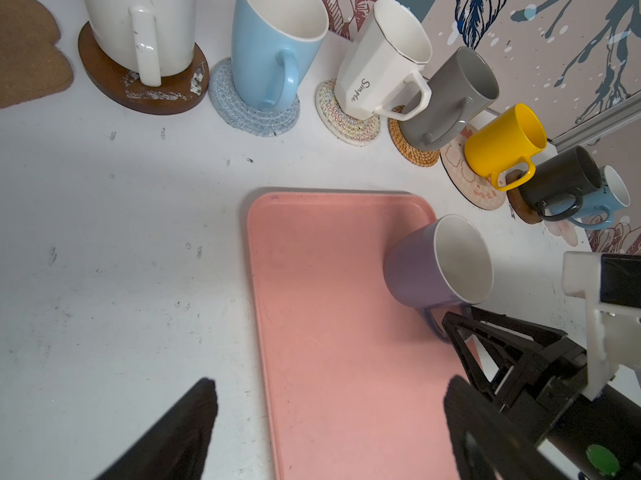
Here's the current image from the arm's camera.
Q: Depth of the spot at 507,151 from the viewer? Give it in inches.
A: The spot at 507,151 sits about 16.6 inches away.
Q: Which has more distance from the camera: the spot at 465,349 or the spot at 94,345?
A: My answer is the spot at 465,349.
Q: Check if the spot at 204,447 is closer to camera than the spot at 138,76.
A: Yes
